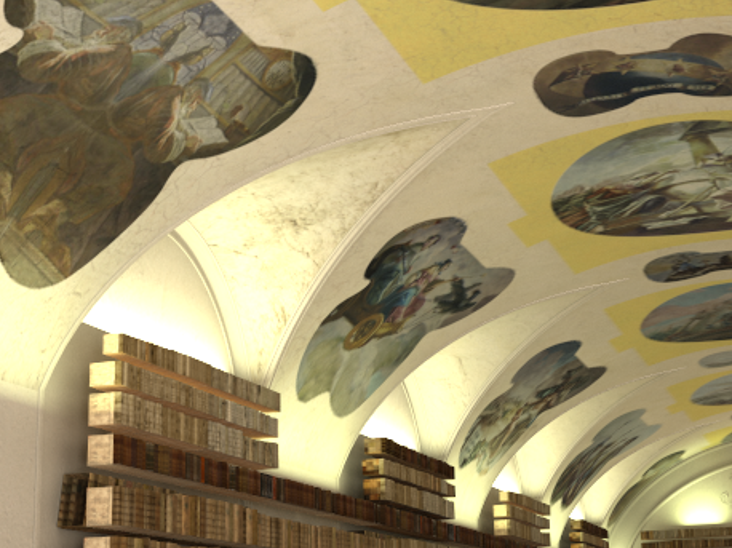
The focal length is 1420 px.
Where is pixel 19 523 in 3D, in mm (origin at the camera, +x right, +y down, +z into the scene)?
(-3056, 2210, 12678)

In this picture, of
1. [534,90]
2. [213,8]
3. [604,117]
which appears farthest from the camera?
[604,117]

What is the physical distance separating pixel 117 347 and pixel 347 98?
3.25 metres

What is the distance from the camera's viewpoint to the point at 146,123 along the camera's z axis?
40.9 ft

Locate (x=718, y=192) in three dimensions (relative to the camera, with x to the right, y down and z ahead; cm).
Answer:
(464, -108, 1847)

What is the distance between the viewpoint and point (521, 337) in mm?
23411

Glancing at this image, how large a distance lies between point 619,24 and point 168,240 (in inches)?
228

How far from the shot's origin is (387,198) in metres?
16.2

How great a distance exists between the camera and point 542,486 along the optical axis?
104ft

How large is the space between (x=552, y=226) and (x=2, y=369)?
863 cm

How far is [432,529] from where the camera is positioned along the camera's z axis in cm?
2277

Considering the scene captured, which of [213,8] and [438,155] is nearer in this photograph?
[213,8]

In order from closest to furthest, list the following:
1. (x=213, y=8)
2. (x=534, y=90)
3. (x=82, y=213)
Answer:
(x=213, y=8), (x=82, y=213), (x=534, y=90)

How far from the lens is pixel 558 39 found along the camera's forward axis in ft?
45.0

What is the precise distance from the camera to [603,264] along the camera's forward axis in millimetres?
21169

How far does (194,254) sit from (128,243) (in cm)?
335

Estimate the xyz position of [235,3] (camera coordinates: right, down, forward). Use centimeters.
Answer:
(-105, -219, 1169)

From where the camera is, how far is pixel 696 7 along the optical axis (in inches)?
515

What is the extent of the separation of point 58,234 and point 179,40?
2123mm

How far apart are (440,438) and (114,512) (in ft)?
39.5

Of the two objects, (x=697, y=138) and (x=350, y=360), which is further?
(x=350, y=360)

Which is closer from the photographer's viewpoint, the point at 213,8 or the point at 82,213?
the point at 213,8

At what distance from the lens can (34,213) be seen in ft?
40.0
